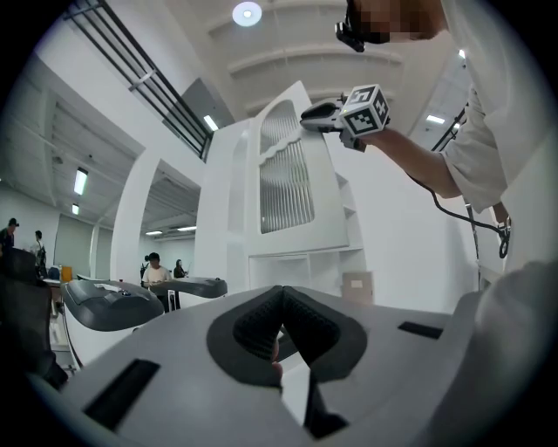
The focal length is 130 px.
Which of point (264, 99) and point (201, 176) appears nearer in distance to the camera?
point (201, 176)

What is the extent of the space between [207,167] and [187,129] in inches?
31.89

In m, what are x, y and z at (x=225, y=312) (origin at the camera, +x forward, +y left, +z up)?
(0.067, 0.034, -0.056)

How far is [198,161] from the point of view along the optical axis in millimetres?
1803

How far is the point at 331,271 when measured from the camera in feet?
3.78

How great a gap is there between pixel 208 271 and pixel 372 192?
80.33 inches

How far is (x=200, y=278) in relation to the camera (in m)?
1.12

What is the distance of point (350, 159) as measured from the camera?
4.304ft

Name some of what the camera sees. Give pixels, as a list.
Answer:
- door (282, 175)

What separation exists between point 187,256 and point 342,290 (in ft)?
18.10

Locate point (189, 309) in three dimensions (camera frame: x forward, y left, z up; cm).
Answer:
(6.6, 5.9, -5.7)

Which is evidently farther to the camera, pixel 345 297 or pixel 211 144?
pixel 211 144

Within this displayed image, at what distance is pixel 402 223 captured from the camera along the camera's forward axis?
38.12 inches

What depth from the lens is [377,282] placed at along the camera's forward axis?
889 mm

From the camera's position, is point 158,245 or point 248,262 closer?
point 248,262

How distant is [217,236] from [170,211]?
2.73 m

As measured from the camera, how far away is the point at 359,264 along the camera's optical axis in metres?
0.99

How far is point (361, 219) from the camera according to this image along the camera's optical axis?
106.9 cm
